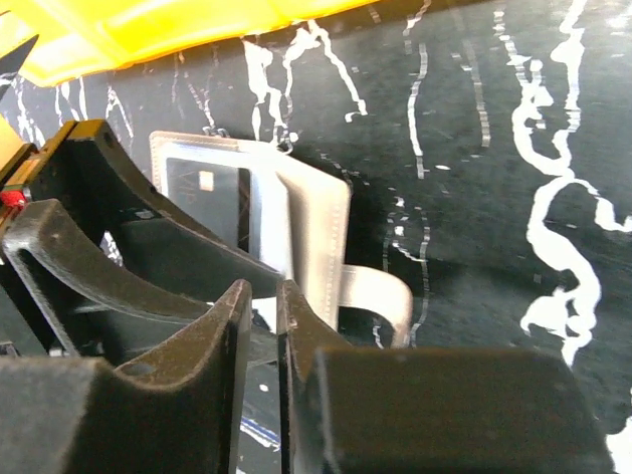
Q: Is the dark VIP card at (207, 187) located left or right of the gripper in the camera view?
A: left
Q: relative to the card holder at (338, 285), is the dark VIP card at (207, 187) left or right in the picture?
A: left
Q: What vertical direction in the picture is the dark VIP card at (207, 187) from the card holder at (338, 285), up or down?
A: up
